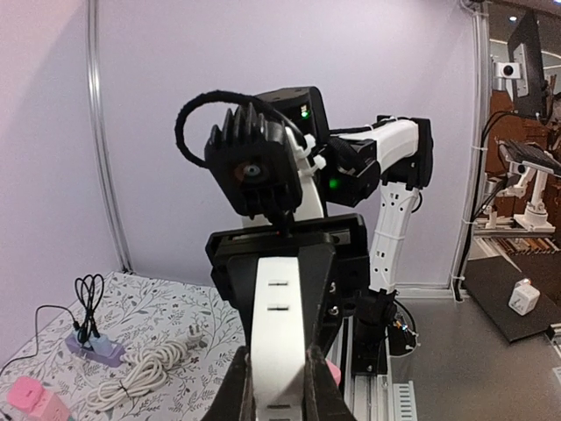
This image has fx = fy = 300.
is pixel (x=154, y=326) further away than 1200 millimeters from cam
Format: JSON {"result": false}
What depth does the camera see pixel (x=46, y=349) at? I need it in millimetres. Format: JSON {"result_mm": 514}
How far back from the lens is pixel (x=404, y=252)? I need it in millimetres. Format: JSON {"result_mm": 715}
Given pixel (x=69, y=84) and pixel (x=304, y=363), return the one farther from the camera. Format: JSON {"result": "pixel (x=69, y=84)"}
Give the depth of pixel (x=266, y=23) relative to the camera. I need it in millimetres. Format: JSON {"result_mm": 607}
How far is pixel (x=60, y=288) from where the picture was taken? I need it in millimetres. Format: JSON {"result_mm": 658}
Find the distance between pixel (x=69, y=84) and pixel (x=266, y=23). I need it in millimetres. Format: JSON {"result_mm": 572}
